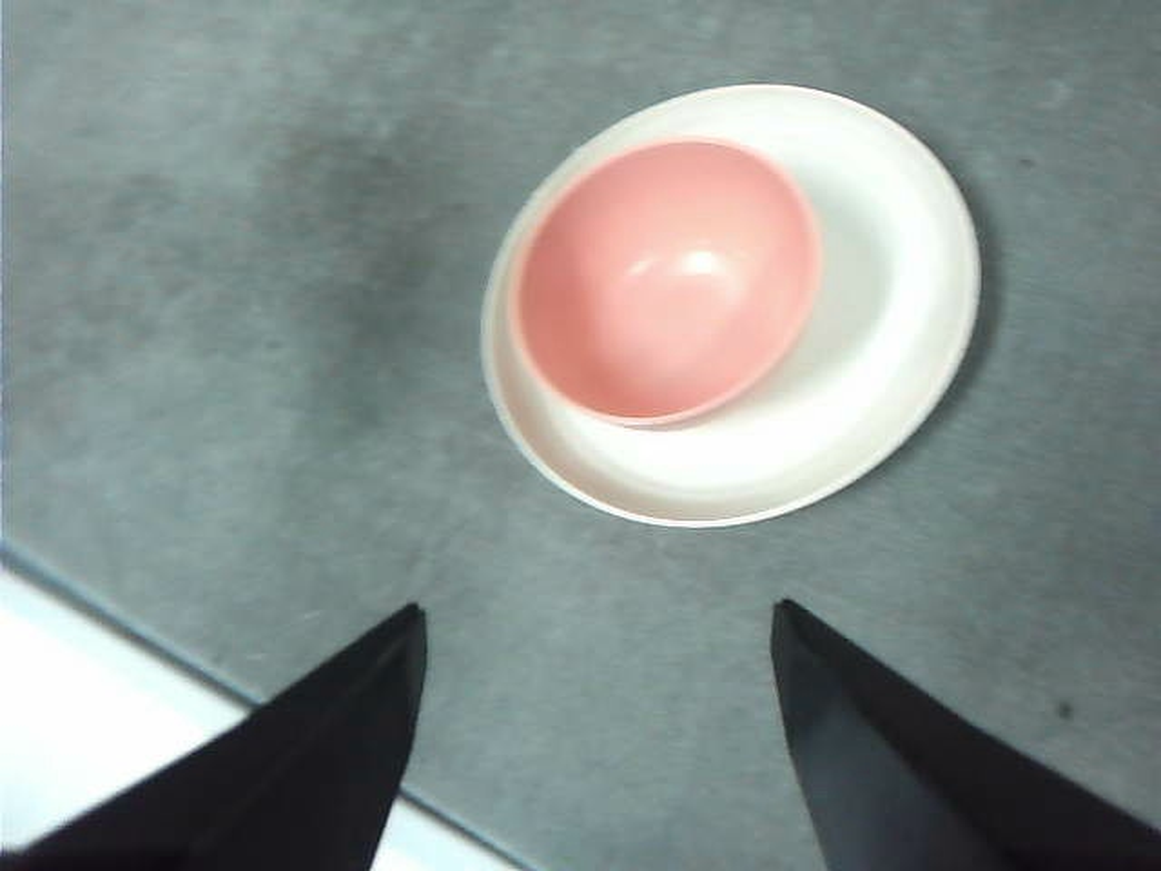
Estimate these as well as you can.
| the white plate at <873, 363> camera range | 33.2 centimetres |
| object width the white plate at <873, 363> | 20.8 centimetres |
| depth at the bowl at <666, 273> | 37.8 centimetres |
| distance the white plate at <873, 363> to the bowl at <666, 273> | 10.3 centimetres |
